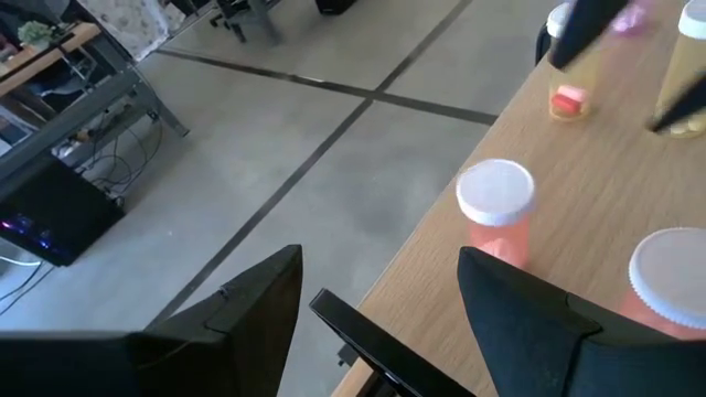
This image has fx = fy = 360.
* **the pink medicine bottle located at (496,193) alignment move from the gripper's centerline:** 4.5 centimetres to the right; 1.1 centimetres up
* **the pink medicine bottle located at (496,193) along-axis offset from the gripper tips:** 3.5 centimetres
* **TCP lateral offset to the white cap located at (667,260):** 7.4 centimetres to the right
